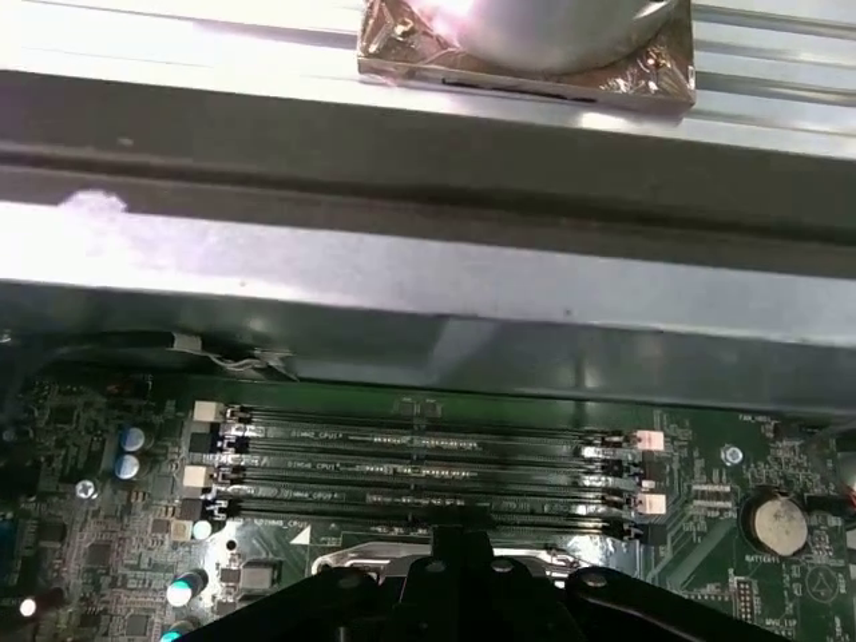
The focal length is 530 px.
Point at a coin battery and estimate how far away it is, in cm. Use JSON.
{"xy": [775, 526], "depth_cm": 18.9}
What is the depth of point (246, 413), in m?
0.185
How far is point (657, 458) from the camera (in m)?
0.182
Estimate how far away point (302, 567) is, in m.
0.180
